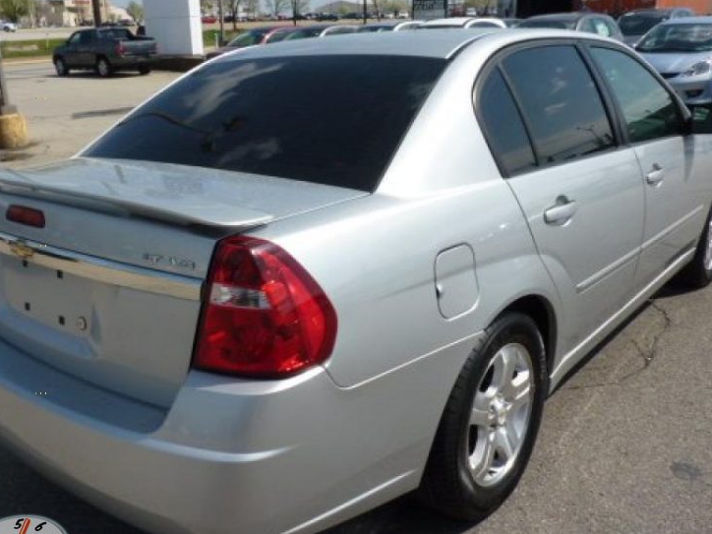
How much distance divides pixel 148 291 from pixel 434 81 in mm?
1330

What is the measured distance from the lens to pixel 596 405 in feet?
11.7

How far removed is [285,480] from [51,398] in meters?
0.75

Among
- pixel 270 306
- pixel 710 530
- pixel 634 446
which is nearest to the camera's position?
pixel 270 306

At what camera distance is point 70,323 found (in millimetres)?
2206

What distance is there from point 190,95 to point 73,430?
1.67 m

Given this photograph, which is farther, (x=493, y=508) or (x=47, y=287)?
(x=493, y=508)

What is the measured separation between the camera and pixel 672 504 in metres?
2.83

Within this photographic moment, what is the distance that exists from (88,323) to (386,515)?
1289 millimetres

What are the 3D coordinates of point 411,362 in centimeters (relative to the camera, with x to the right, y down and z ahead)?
(16, 27, 218)

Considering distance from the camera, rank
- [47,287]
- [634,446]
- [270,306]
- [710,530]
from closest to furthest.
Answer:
[270,306]
[47,287]
[710,530]
[634,446]

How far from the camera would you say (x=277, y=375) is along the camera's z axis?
1902 millimetres

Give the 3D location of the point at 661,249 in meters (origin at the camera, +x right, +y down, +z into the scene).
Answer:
(1.58, -0.09, 4.03)

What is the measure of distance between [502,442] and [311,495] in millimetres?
976

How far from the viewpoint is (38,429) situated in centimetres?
216

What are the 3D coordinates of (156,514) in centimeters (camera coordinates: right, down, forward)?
(-52, 64, 195)

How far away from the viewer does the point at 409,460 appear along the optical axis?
229 centimetres

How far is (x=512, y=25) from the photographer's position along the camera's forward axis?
16.7 m

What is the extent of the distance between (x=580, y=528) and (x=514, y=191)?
3.91 ft

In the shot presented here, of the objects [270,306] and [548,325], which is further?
[548,325]

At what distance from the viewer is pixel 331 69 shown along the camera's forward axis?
3.01 metres

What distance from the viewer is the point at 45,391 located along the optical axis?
2.18 m

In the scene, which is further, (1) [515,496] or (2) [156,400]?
(1) [515,496]
